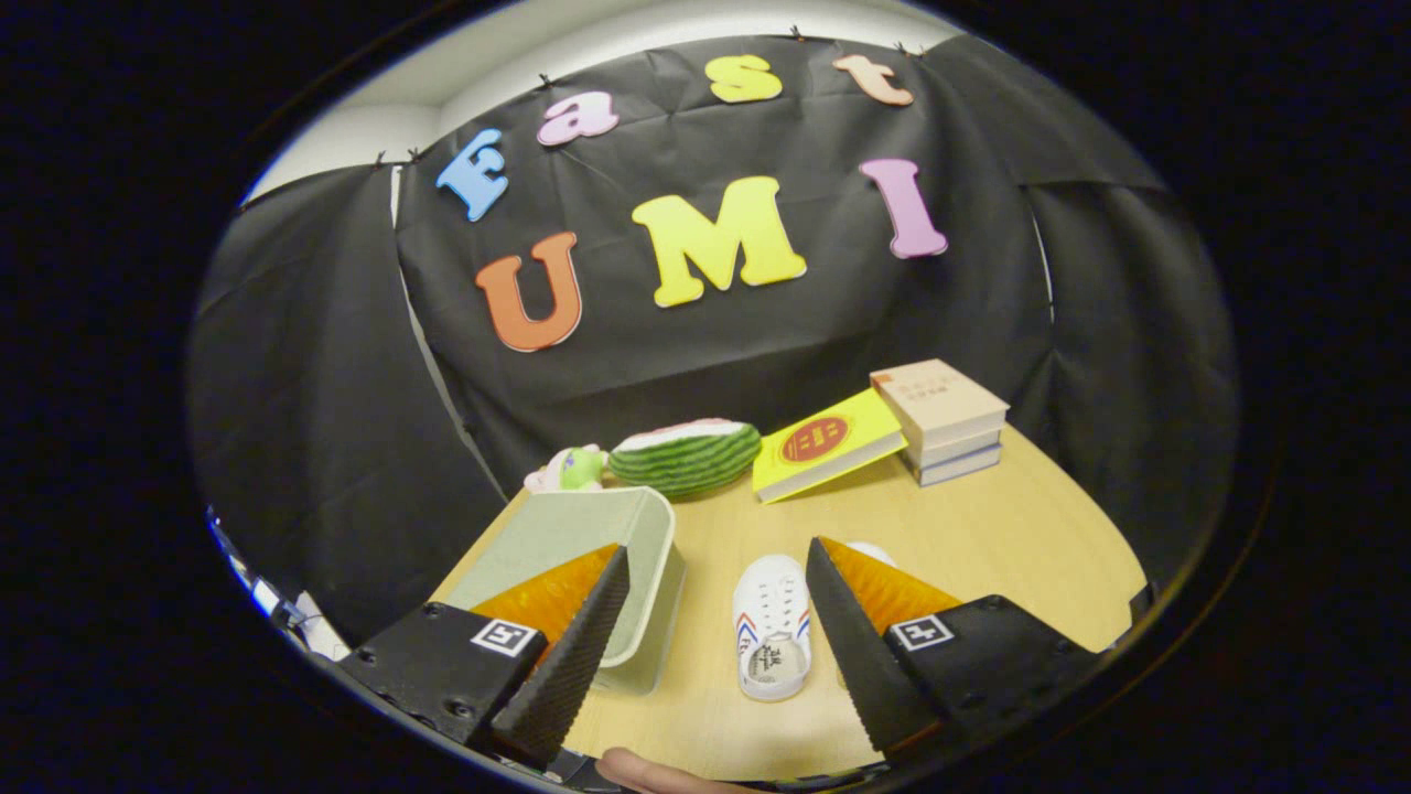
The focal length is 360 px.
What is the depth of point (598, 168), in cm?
67.7
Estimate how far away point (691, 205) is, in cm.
71.8
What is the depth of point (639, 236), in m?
0.751
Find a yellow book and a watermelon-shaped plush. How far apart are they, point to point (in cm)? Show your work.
Yellow book: pixel (827, 443), depth ~ 59.2 cm
Watermelon-shaped plush: pixel (686, 454), depth ~ 61.0 cm
Difference in the image plane ~ 24.6 cm
Depth difference = 61.0 - 59.2 = 1.8 cm
Total distance = sqrt(difference in the image plane**2 + depth difference**2) = sqrt(24.6**2 + 1.8**2) = 24.7 cm
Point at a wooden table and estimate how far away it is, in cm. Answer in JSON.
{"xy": [991, 529], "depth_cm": 35.8}
